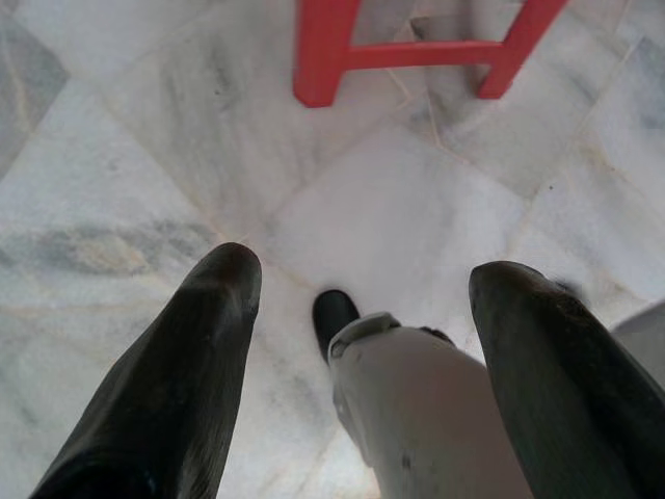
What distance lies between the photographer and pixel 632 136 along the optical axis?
0.67m

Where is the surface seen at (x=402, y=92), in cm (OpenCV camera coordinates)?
(11.2, -24.9, 65.6)

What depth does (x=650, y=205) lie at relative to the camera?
667 mm

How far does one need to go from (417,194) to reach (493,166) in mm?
130

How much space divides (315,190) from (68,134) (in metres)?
0.39

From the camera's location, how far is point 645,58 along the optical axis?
680 millimetres

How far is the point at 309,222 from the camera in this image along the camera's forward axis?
2.100ft

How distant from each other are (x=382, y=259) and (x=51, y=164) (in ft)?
1.71

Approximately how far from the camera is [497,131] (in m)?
0.66

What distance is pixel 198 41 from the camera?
2.140 feet

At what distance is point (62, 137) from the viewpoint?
0.64m

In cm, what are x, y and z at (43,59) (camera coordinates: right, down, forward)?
(-44.2, -29.5, 64.5)

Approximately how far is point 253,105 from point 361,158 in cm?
18.5

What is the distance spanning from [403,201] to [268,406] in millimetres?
369

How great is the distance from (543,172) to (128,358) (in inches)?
28.16

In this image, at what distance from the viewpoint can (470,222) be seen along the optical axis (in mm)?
650

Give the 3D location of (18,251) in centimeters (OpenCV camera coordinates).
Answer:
(-46.5, -0.1, 62.6)

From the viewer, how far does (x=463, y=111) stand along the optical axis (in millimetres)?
659
